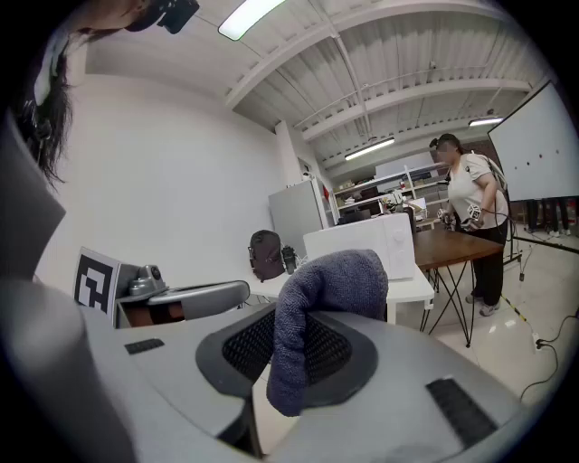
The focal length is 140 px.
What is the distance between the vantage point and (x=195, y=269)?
31.73 inches

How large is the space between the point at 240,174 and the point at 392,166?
4365 mm

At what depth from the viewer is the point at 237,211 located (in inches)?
46.47

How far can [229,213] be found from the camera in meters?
1.107

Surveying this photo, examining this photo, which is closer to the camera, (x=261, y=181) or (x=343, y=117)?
(x=261, y=181)

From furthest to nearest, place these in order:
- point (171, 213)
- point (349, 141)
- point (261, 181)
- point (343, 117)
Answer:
point (349, 141) > point (343, 117) > point (261, 181) > point (171, 213)

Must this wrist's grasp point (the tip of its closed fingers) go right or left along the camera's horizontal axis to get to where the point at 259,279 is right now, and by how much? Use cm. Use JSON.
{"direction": "left", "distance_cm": 23.3}

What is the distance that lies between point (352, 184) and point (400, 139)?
181.0 centimetres

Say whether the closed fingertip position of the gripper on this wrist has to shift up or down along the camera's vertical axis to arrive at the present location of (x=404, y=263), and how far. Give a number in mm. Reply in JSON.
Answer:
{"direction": "down", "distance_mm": 63}

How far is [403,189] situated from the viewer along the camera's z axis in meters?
2.611

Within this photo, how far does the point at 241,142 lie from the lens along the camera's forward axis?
1.348m

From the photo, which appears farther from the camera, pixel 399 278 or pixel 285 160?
pixel 285 160

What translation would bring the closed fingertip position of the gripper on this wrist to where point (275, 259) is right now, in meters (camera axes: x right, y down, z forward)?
(-0.107, 0.148, 0.880)

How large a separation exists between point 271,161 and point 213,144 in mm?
841

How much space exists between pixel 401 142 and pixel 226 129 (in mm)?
4151

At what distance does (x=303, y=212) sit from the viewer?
1.277 m

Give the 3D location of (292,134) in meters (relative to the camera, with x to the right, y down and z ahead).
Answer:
(0.029, -1.614, 1.972)

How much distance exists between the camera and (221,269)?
95.5 centimetres

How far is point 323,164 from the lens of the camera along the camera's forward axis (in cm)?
369.9

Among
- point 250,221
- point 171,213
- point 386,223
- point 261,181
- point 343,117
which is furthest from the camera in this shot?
point 343,117

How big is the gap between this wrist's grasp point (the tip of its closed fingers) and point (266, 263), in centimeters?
87.7

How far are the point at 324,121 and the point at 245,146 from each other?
1.656 metres

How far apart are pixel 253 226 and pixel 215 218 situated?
0.385m

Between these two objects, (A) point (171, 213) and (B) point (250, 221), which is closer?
(A) point (171, 213)

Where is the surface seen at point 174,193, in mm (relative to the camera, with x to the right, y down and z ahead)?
(-811, -263, 758)

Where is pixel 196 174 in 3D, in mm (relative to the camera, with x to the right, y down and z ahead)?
(-749, -453, 912)

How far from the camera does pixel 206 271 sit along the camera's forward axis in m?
0.863
